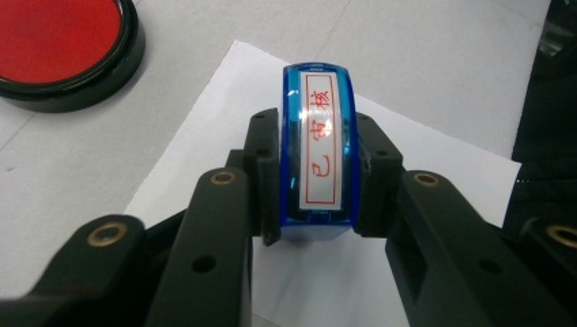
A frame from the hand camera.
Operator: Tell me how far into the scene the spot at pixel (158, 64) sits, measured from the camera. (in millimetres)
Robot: 138 mm.
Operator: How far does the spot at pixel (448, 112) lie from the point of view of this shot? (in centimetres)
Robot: 14.5 cm.
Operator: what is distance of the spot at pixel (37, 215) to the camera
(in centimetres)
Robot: 11.2 cm.
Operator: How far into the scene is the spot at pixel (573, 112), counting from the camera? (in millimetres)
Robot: 175 mm.
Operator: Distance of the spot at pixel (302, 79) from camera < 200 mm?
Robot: Yes.
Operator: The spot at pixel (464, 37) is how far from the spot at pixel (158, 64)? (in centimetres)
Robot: 16.3 cm.
